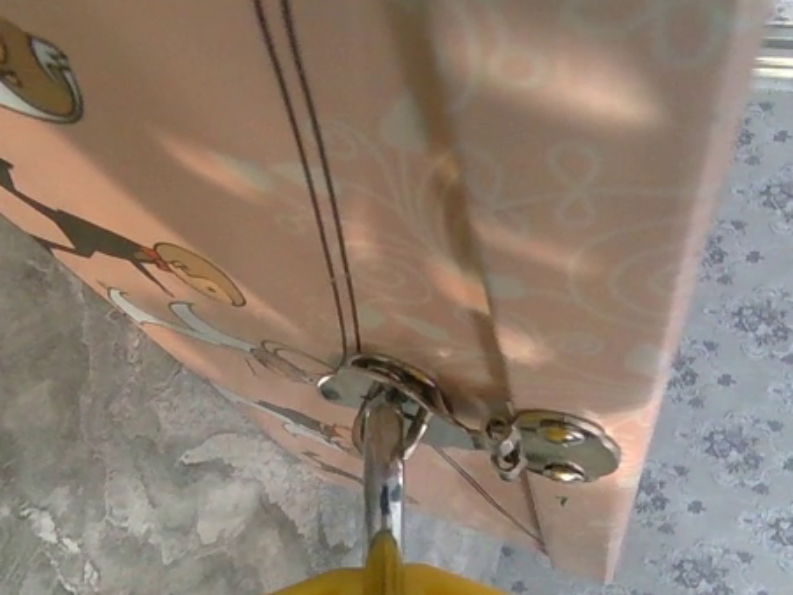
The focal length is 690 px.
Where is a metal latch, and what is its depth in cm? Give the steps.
Position in the image: (560, 446)
Edge pixels: (322, 395), (618, 449)
Apparent size = √((618 − 322)² + (449 − 395)²) = 301 px
True size ≈ 4.5 cm
Depth = focal length × true size ÷ apparent size = 690 × 4.5 ÷ 301 = 10.3 cm
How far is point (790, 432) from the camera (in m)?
0.587
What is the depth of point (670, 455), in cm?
61.7
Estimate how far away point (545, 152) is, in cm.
4.6
